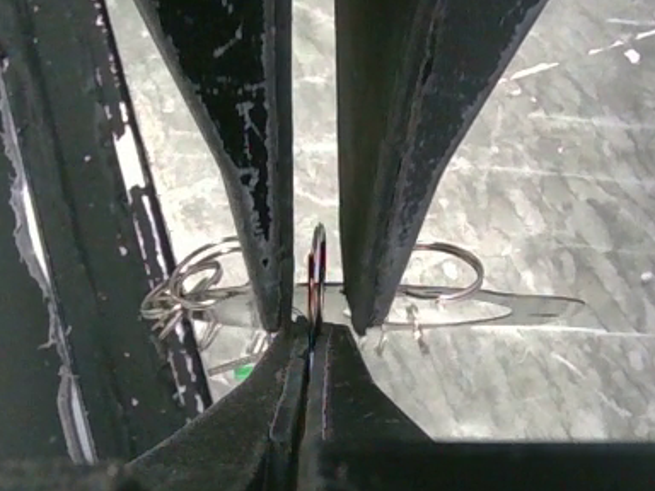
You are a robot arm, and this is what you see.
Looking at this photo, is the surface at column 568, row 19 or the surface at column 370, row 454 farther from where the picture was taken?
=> the surface at column 568, row 19
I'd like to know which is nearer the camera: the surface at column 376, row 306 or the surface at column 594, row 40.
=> the surface at column 376, row 306
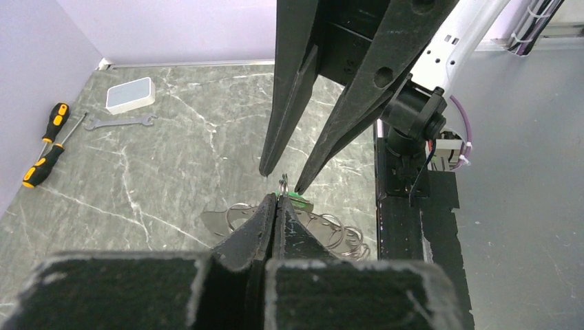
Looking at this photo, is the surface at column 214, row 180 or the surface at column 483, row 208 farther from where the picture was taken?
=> the surface at column 214, row 180
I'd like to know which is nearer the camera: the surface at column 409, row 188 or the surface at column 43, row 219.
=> the surface at column 409, row 188
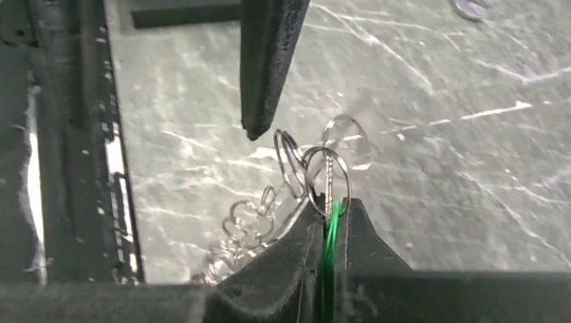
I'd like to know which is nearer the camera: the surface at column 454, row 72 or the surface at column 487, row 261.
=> the surface at column 487, row 261
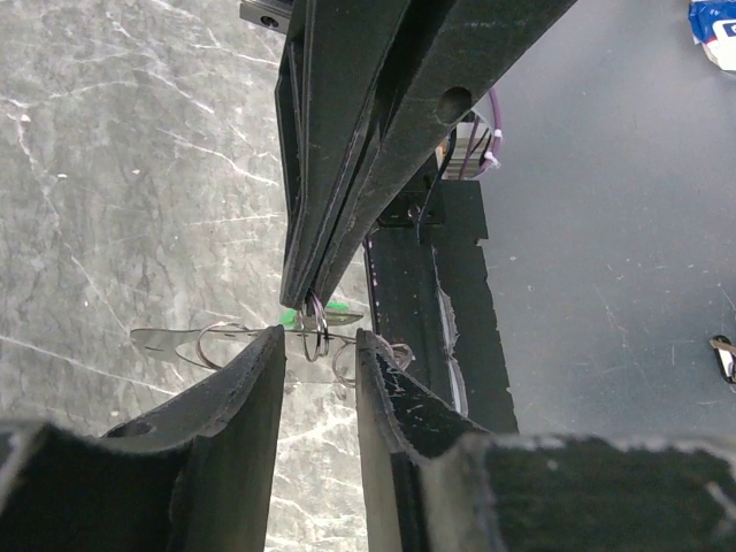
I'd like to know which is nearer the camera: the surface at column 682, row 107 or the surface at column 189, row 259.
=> the surface at column 189, row 259
